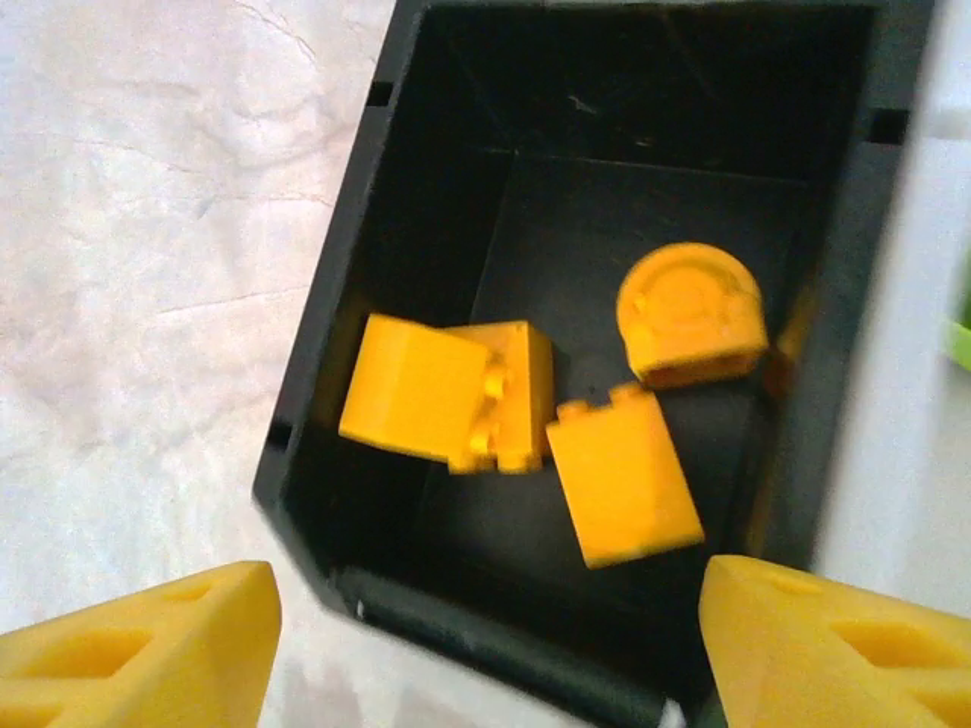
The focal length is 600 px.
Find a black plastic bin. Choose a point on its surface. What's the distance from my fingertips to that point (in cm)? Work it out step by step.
Where the fingertips would meet: at (488, 590), depth ~ 9.3 cm
Black plastic bin: at (540, 144), depth ~ 20.6 cm
Forward = object depth - fingertip depth = 20.6 - 9.3 = 11.3 cm
Right of the fingertips ~ 2.0 cm
Down from the fingertips ~ -11.2 cm
Total distance = sqrt(forward**2 + right**2 + down**2) = sqrt(11.3**2 + 2.0**2 + (-11.2)**2) = 16.0 cm
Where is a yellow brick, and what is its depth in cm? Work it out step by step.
Position in the image: (628, 499)
Edges: (600, 408), (646, 554)
Apparent size = sqrt((646 - 600)**2 + (554 - 408)**2) = 153 px
True size ~ 4.0 cm
Depth = focal length * true size / apparent size = 600 * 4.0 / 153 = 15.7 cm
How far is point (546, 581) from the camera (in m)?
0.193
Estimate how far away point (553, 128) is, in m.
0.194
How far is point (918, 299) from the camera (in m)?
0.103
